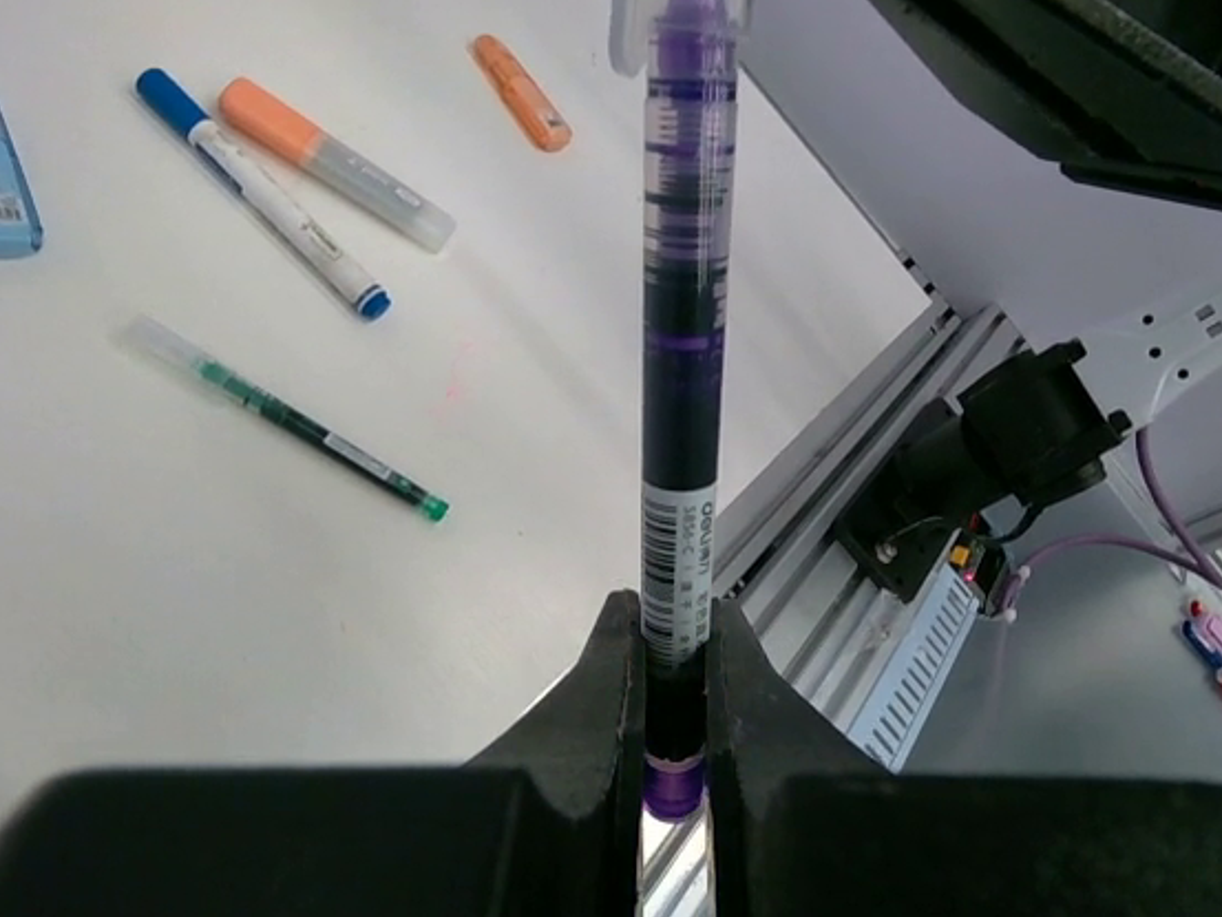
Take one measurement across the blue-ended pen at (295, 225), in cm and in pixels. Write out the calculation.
Actual span ≈ 14.6 cm
Edge pixels: (143, 73), (382, 312)
Apparent span = √((382 − 143)² + (312 − 73)²) = 338 px
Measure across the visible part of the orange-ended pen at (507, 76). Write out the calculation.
Actual span ≈ 8.8 cm
Edge pixels: (478, 37), (560, 147)
Apparent span = √((560 − 478)² + (147 − 37)²) = 137 px
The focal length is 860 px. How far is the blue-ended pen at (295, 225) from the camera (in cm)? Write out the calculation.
Distance = focal length × actual span ÷ apparent span = 860 × 14.6 ÷ 338 = 37.1 cm
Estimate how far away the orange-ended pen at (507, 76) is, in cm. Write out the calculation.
Distance = focal length × actual span ÷ apparent span = 860 × 8.8 ÷ 137 = 55.2 cm
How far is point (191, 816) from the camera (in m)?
0.033
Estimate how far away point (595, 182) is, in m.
0.552
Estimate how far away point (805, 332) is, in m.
0.620
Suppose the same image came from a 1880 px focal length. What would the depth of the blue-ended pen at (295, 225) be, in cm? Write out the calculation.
Distance = focal length × actual span ÷ apparent span = 1880 × 14.6 ÷ 338 = 81.2 cm
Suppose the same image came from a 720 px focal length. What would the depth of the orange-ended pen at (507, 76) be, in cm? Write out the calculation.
Distance = focal length × actual span ÷ apparent span = 720 × 8.8 ÷ 137 = 46.2 cm
